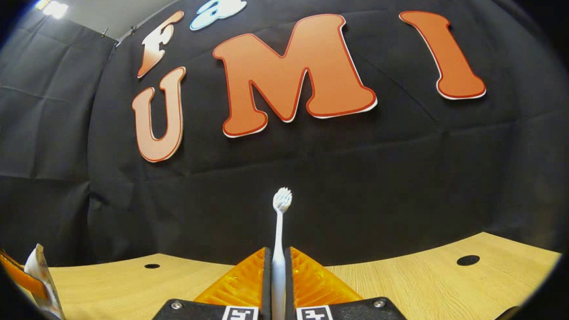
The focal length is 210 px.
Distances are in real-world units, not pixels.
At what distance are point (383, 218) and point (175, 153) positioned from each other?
55.1 centimetres

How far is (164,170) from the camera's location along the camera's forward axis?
53.2cm

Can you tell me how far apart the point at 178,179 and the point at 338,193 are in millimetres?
422

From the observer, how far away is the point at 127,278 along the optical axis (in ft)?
1.07

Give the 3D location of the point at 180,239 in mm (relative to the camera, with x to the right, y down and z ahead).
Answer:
(-308, 268, 526)

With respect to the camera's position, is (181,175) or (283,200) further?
(181,175)

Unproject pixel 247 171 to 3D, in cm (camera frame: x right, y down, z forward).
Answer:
(-8.4, 2.9, 46.7)

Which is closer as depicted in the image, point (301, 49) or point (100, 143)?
point (301, 49)

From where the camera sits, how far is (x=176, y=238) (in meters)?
0.53

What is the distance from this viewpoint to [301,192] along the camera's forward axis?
43.4 cm

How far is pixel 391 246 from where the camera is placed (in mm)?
385

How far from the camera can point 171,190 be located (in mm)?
528

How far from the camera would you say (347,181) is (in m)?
0.41

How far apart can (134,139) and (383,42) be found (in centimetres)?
78.2

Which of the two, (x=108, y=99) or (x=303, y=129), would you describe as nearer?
(x=303, y=129)

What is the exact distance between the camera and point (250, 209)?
472mm

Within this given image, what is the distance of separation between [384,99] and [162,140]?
0.58 m

